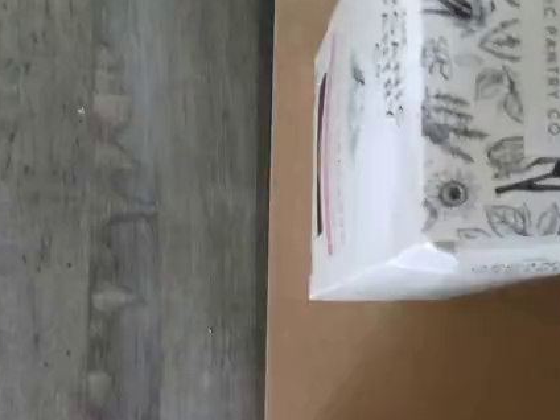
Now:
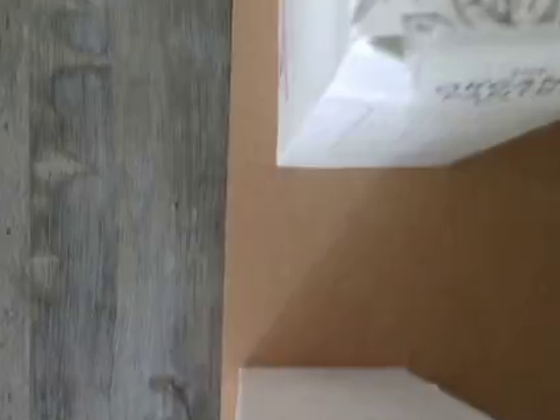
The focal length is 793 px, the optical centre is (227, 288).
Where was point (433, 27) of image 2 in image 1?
[476, 236]
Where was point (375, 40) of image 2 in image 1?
[437, 242]
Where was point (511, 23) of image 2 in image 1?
[526, 234]
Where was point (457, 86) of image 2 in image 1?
[485, 267]
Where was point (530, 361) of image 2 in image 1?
out of view
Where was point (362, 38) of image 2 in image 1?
[428, 241]
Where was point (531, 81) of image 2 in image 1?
[534, 264]
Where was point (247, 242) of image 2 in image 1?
[286, 363]
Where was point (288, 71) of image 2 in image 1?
[332, 235]
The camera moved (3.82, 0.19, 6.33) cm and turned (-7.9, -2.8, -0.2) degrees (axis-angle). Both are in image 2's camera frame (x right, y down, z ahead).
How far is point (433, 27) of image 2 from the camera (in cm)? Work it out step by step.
In image 1: (476, 236)
Lens distortion: small
Corrected for the turn = (476, 236) rotated by (7.9, 2.8, 0.2) degrees = (525, 124)
Shift in y = 124 − 27 = 97 px
Pixels from centre = 124 − 288 = -164 px
Depth = (focal length × move down − pixels from centre × move ahead) / shift = (793 × 0.19 − (-164) × 6.33) / 97 = (150.67 − (-1038.12)) / 97 = 1188.79 / 97 = 12.3 cm
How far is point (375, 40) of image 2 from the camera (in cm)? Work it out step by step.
In image 1: (437, 242)
Lens distortion: small
Corrected for the turn = (437, 242) rotated by (7.9, 2.8, 0.2) degrees = (484, 130)
Shift in x = 484 − 375 = 109 px
Pixels from centre = 484 − 227 = 257 px
Depth = (focal length × move right − pixels from centre × move ahead) / shift = (793 × 3.82 − 257 × 6.33) / 109 = (3029.26 − 1626.81) / 109 = 1402.45 / 109 = 12.9 cm
